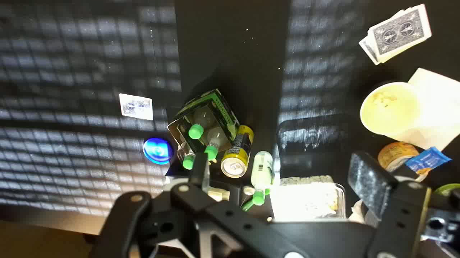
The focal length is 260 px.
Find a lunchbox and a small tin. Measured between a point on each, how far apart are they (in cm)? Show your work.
Lunchbox: pixel (305, 198), depth ≈ 71.2 cm
Small tin: pixel (395, 154), depth ≈ 59.1 cm
Difference across the image ≈ 21.4 cm
Depth difference = 71.2 - 59.1 = 12.1 cm
Total distance = √(difference across the image² + depth difference²) = √(21.4² + 12.1²) = 24.6 cm
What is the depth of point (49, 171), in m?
0.901
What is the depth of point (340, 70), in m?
0.564
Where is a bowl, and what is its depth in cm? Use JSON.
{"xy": [391, 110], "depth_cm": 56.9}
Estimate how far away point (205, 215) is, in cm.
9.2
